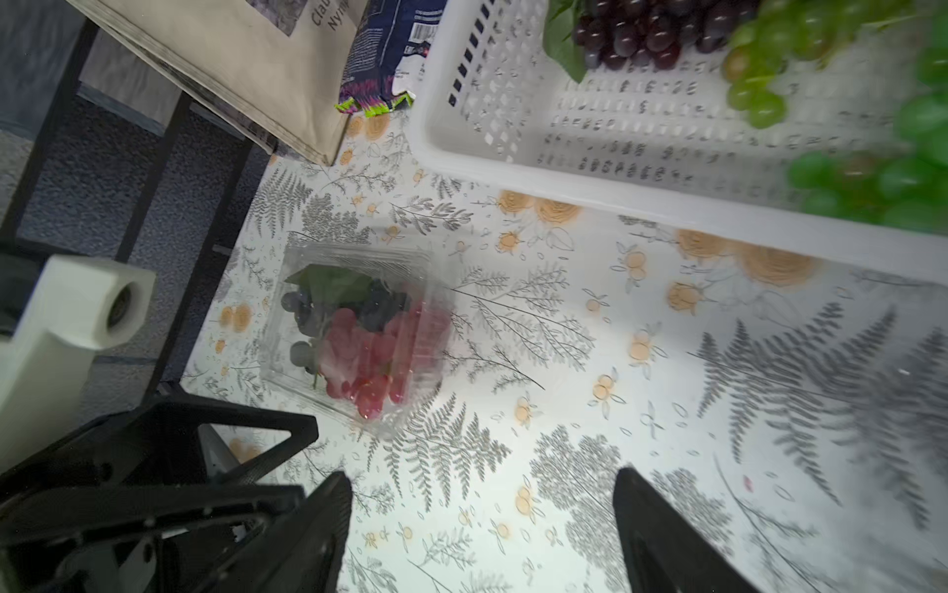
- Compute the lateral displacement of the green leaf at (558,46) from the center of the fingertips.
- 6 centimeters right
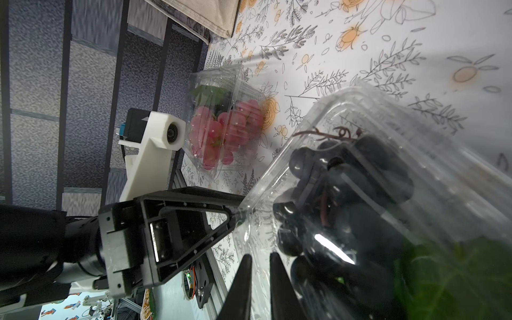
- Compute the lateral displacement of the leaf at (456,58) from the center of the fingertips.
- 11 centimeters right
